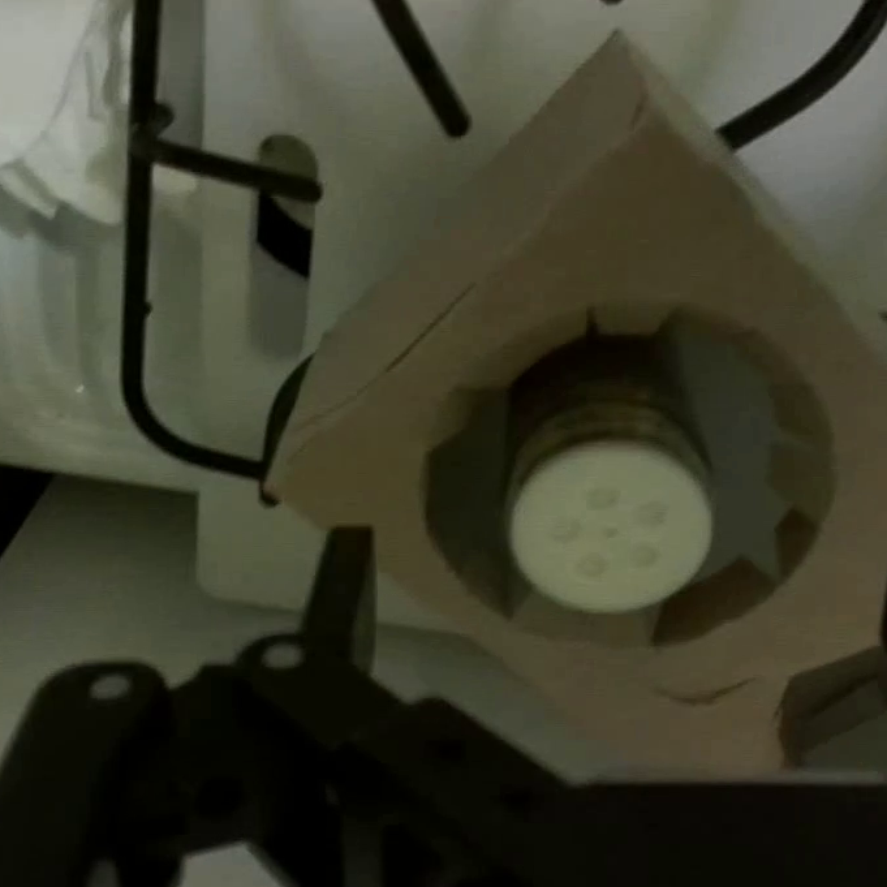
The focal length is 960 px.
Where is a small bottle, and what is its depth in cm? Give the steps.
Location: (608, 473)
Endpoints: (608, 336), (608, 612)
Apparent span = 612 - 336 = 276 px
Actual span ≈ 5.5 cm
Depth = focal length × actual span / apparent span = 960 × 5.5 / 276 = 19.1 cm
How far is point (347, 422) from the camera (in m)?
0.20
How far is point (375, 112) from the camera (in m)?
0.27
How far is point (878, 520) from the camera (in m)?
0.20
